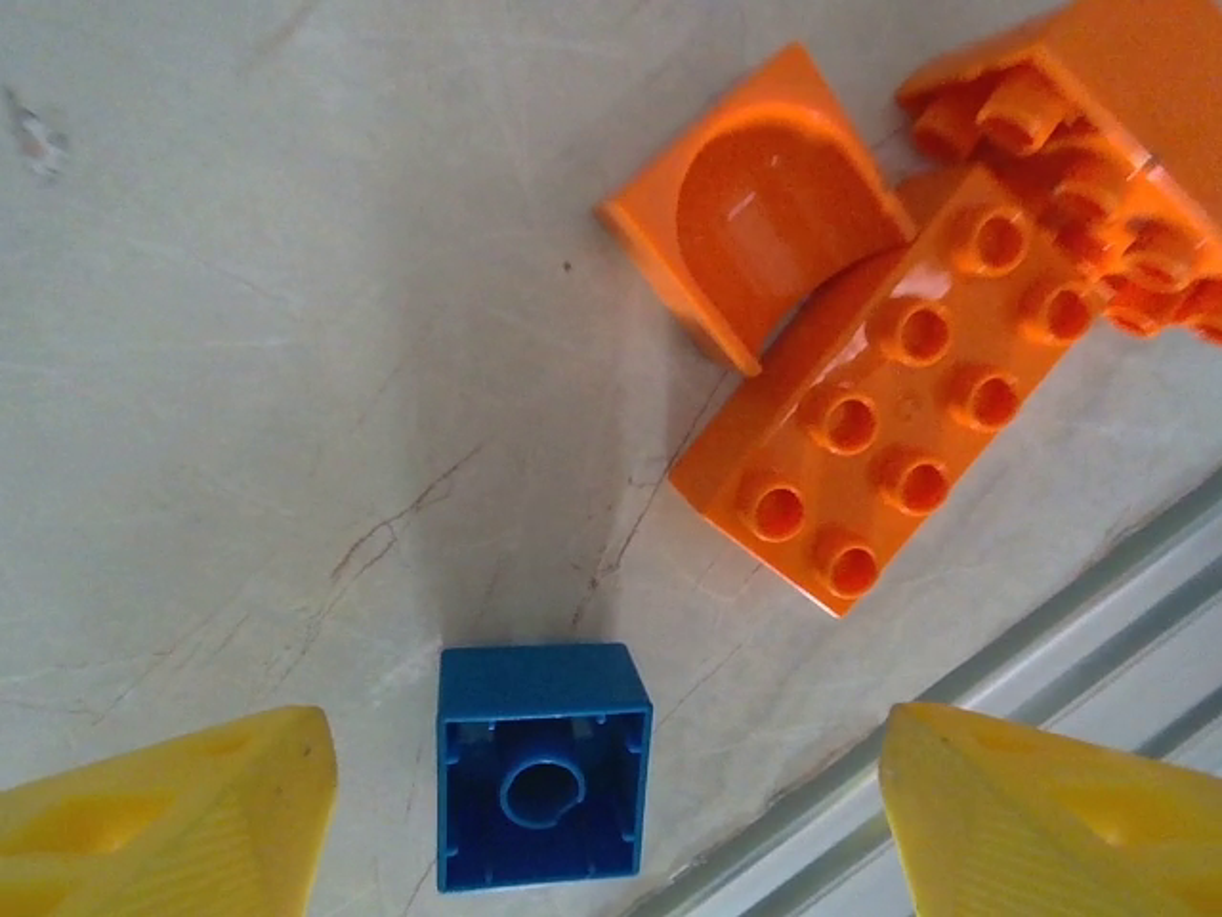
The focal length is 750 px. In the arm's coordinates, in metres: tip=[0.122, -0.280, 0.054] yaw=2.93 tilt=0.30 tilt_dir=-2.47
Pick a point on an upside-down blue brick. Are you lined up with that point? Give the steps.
Upside-down blue brick: at (543, 767)
Going straight down, the gripper lands at: (571, 646)
Gap right in the picture ~ -0.006 m
Gap up in the picture ~ -0.020 m
Picture right, in the arm's axes = (cos(yaw), sin(yaw)) = (cos(2.93), sin(2.93)) = (-0.978, 0.210)
Picture up, in the arm's axes = (-sin(yaw), cos(yaw)) = (-0.210, -0.978)
Move = gap right * picture right + gap up * picture up = -0.006 * (-0.978, 0.210) + (-0.020) * (-0.210, -0.978) = (0.010, 0.018) m
New position = tip + move = (0.122, -0.280) + (0.010, 0.018) = (0.132, -0.262) m
Length of the move = sqrt(0.010**2 + 0.018**2) = 0.021 m
Lined up (within 0.02 m)? 0.021 >= 0.02, so no
